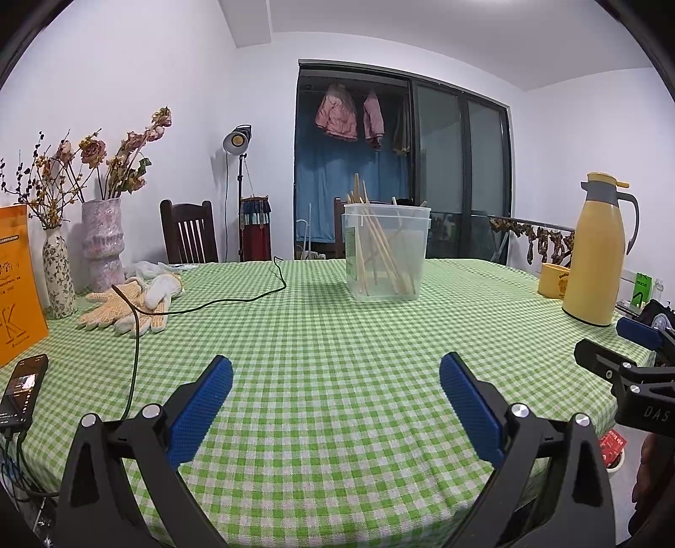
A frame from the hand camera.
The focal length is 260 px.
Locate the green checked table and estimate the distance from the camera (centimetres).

(329, 362), 28.1 cm

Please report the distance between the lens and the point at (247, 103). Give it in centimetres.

162.6 cm

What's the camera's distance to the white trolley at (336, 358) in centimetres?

can't see any white trolley

